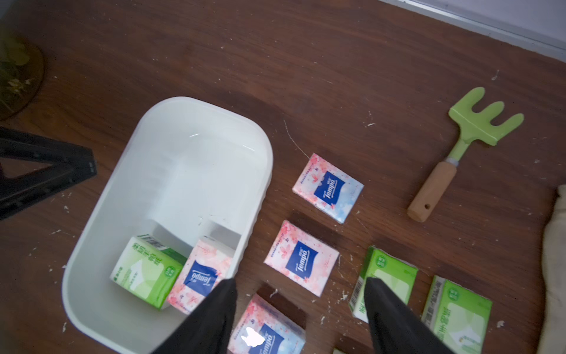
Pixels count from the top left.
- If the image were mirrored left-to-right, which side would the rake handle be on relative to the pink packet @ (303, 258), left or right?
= left
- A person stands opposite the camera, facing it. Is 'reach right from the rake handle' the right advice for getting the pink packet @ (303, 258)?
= yes
